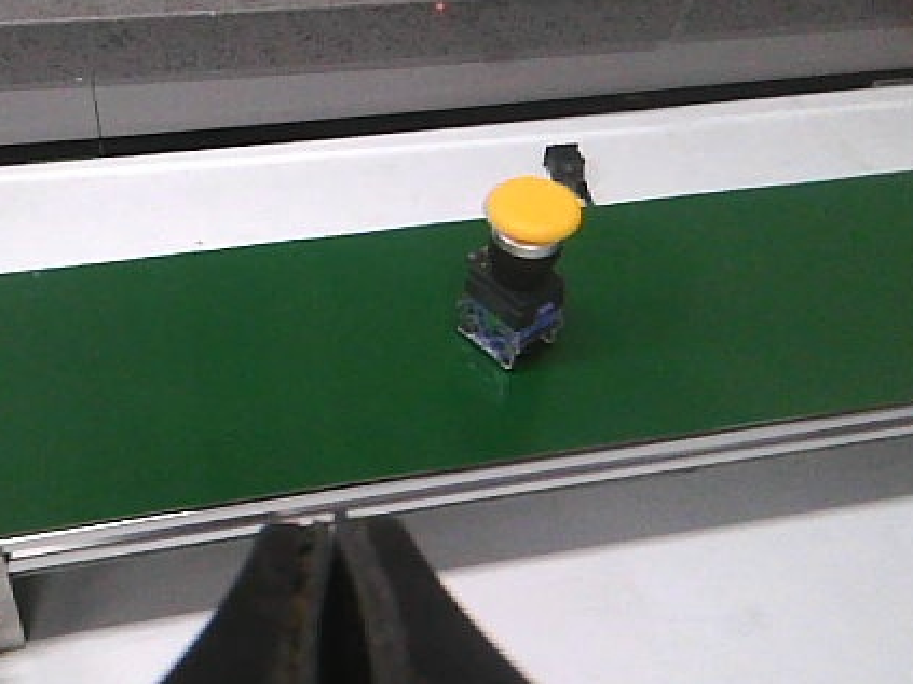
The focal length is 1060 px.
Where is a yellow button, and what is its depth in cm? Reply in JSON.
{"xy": [532, 210], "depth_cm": 40.3}
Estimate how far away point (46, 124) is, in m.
0.649
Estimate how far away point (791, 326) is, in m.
0.468
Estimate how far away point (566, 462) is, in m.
0.418
